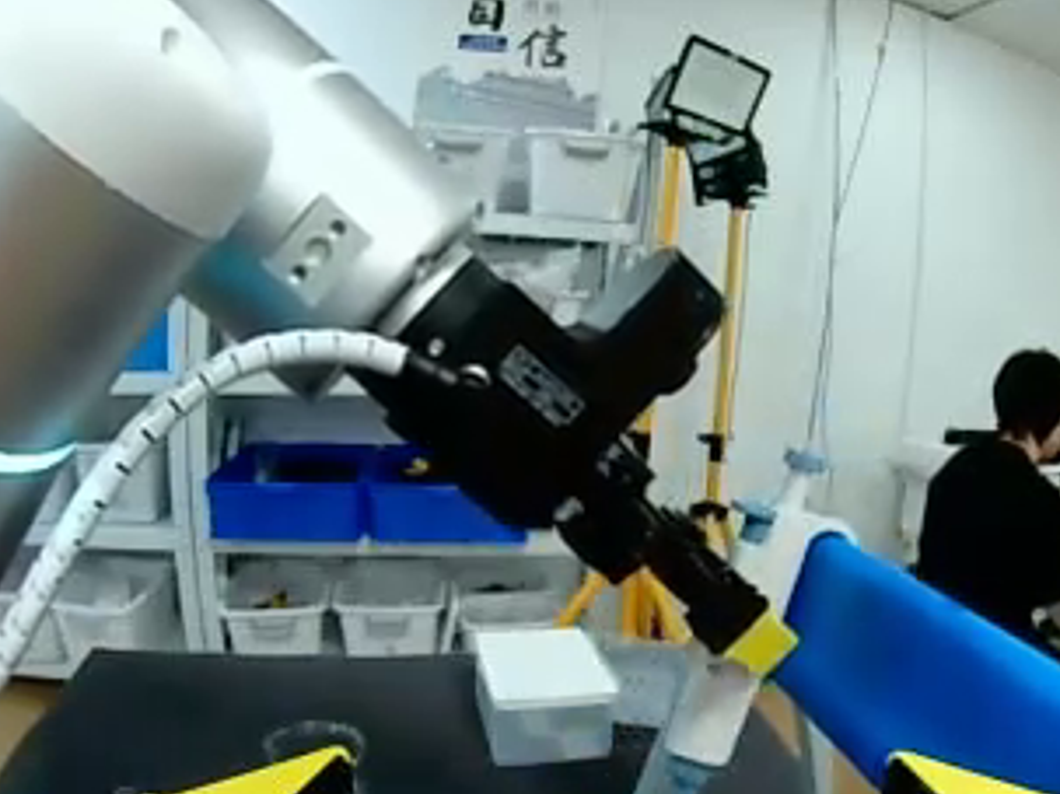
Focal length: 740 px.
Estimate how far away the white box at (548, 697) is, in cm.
59.3
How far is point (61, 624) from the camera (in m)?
1.602
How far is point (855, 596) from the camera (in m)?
0.276
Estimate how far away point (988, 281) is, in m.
2.747
